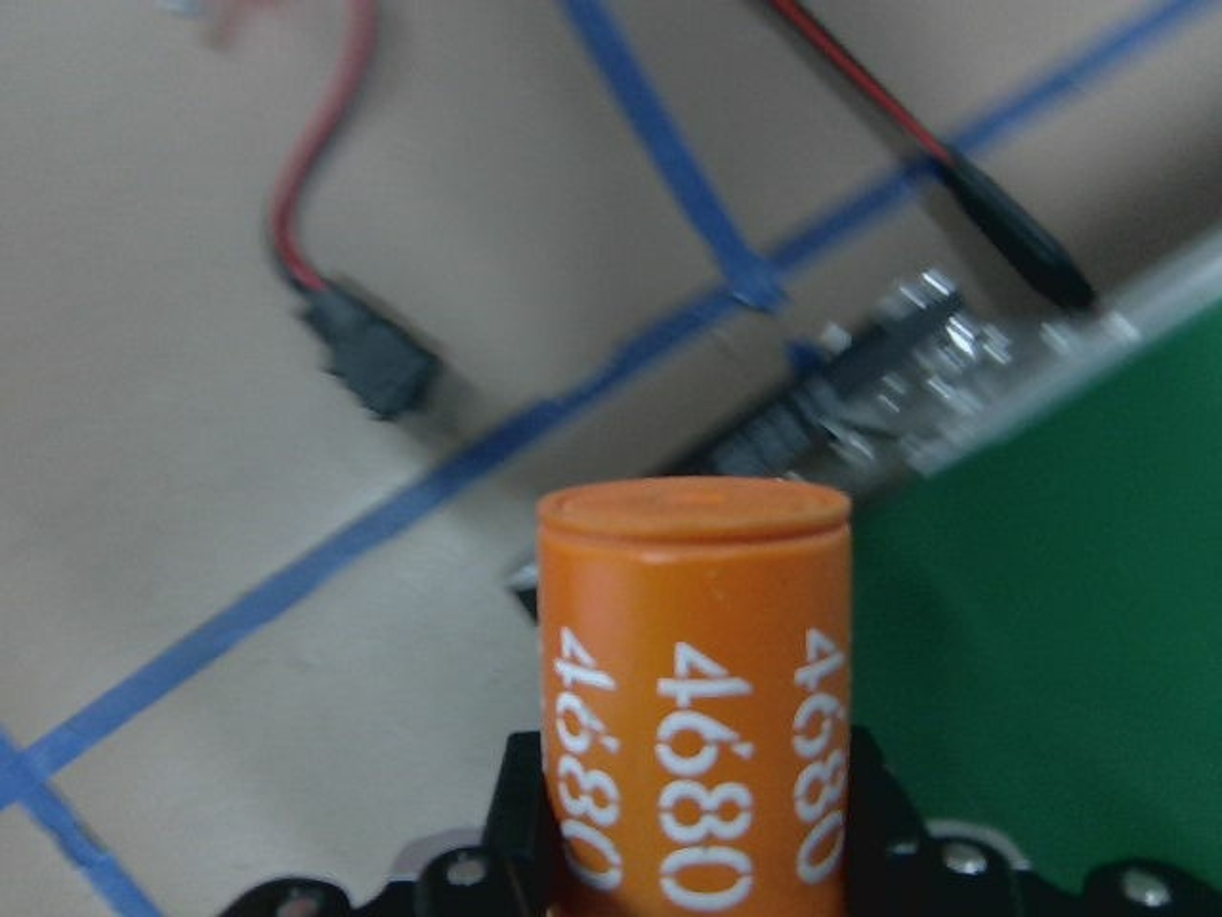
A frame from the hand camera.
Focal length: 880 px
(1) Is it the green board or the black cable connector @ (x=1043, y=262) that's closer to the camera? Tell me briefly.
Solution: The green board, by the look of it.
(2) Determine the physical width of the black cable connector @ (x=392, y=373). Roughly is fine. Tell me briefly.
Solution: Something like 0.02 meters.
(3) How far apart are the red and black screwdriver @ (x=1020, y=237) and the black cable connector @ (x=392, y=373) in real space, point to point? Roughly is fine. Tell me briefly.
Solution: About 0.17 meters apart.
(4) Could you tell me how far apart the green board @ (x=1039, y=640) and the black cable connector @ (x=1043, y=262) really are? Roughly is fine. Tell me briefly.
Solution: About 0.11 meters, straight-line.
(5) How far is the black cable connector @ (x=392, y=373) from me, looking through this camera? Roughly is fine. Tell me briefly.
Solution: Maybe 0.23 meters.
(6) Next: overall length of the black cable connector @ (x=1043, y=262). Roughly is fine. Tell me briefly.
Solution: That's around 0.06 meters.
